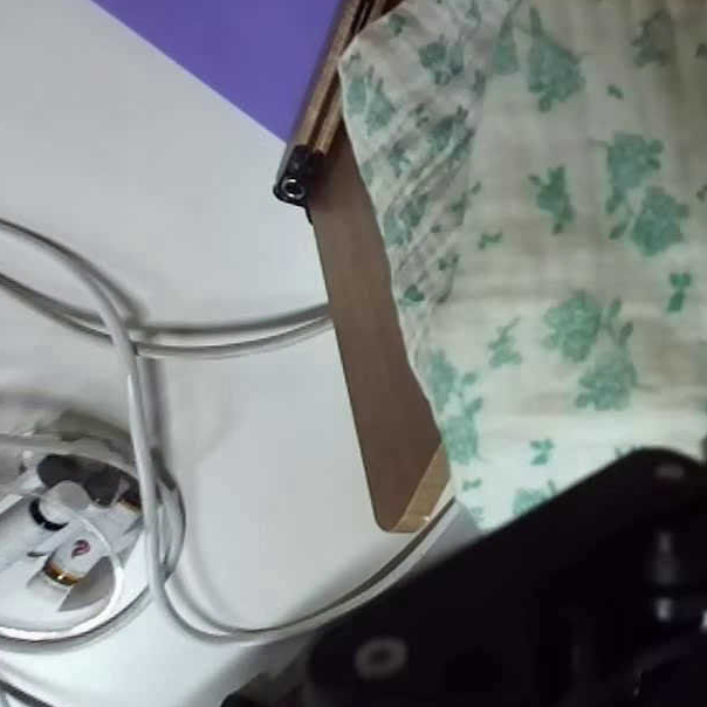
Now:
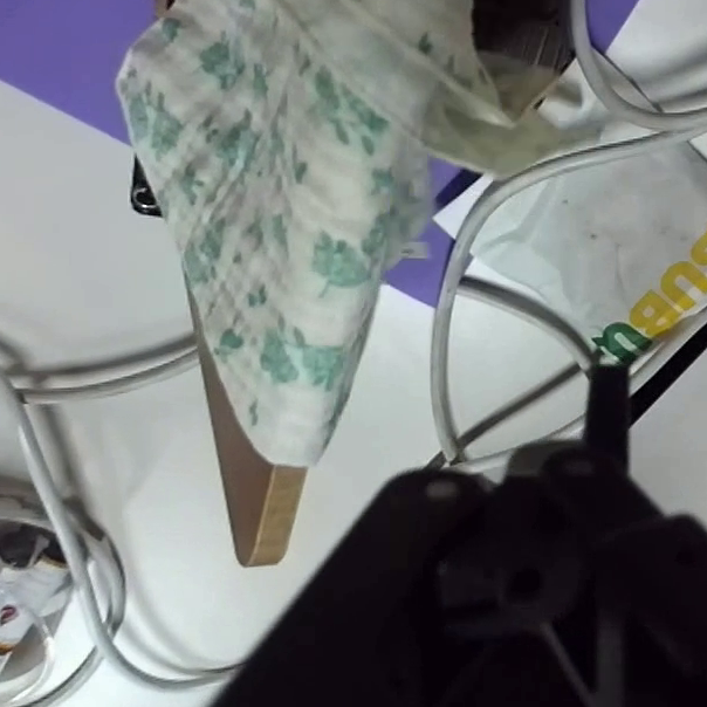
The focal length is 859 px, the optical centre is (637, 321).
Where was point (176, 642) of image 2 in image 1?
[217, 598]
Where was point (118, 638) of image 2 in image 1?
[168, 585]
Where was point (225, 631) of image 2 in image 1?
[264, 595]
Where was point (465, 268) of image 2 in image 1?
hidden
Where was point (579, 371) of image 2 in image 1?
hidden
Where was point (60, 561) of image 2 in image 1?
[135, 505]
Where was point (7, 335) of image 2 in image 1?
[131, 291]
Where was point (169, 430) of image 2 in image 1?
[256, 399]
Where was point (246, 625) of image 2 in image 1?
[285, 593]
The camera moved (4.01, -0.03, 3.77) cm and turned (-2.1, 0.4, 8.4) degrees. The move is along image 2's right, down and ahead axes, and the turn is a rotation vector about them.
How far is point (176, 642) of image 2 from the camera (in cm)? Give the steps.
In image 1: (217, 598)
Lens distortion: small
Without the rotation = (217, 598) rotated by (2.1, -0.4, -8.4) degrees = (257, 623)
Shift in x = 257 - 176 = 81 px
Pixels from centre = 257 - 637 = -380 px
Depth = (focal length × move right - pixels from centre × move ahead) / shift = (859 × 4.01 - (-380) × 3.77) / 81 = (3444.59 - (-1432.6)) / 81 = 4877.19 / 81 = 60.2 cm
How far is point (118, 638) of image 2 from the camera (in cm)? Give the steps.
In image 1: (168, 585)
Lens distortion: small
Without the rotation = (168, 585) rotated by (2.1, -0.4, -8.4) degrees = (207, 617)
Shift in x = 207 - 118 = 89 px
Pixels from centre = 207 - 637 = -430 px
Depth = (focal length × move right - pixels from centre × move ahead) / shift = (859 × 4.01 - (-430) × 3.77) / 89 = (3444.59 - (-1621.1)) / 89 = 5065.69 / 89 = 56.9 cm
